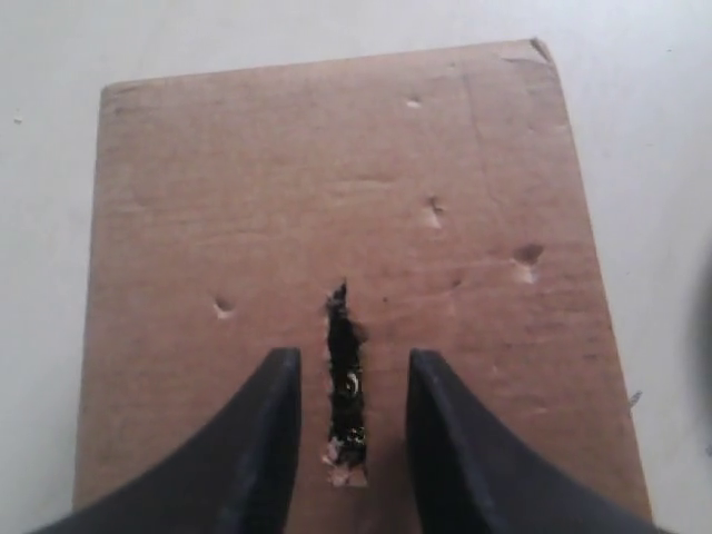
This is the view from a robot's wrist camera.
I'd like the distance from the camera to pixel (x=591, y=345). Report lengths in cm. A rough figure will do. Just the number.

13

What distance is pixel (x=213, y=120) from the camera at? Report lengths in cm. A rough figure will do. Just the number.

16

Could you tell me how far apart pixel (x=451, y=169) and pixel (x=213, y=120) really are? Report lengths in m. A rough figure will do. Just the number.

0.07

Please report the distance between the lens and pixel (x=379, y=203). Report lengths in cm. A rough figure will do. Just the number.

15

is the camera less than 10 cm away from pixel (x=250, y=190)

No

